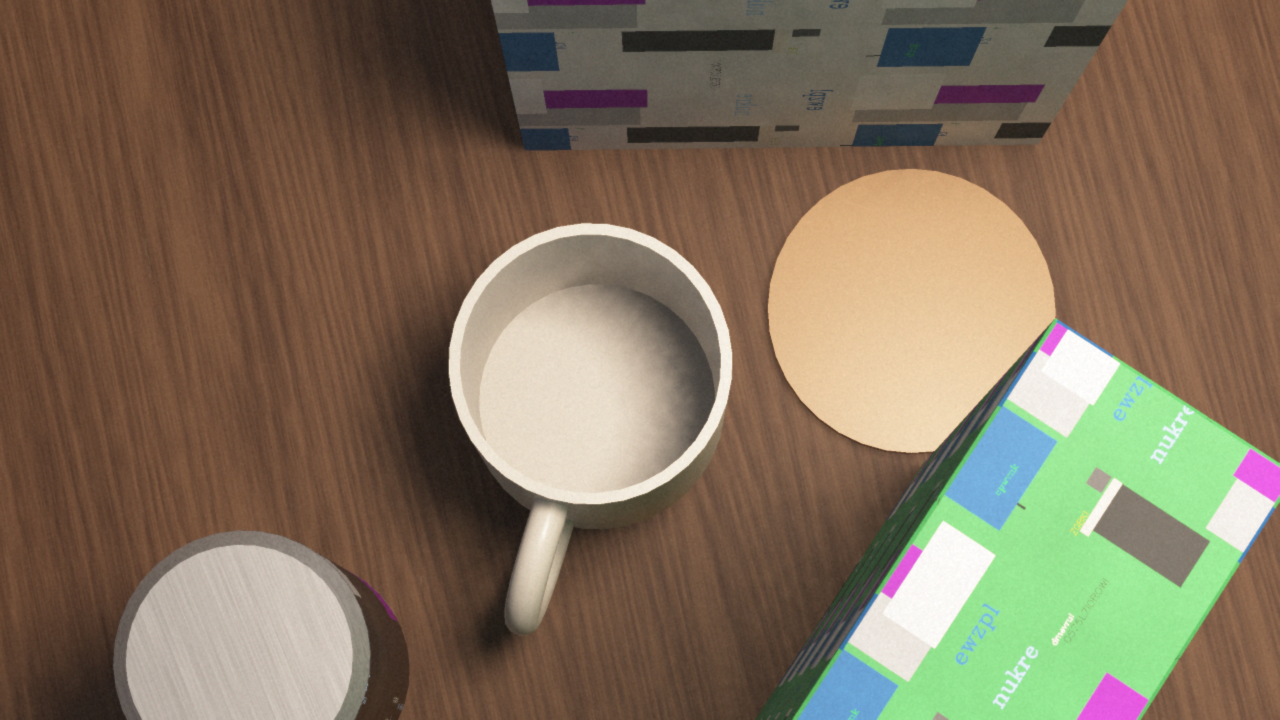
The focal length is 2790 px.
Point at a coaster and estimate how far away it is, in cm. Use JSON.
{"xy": [905, 305], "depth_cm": 84.2}
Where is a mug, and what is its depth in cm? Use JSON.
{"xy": [588, 388], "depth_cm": 84.0}
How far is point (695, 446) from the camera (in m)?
0.75
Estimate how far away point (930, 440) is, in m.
0.84
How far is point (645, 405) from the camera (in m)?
0.84
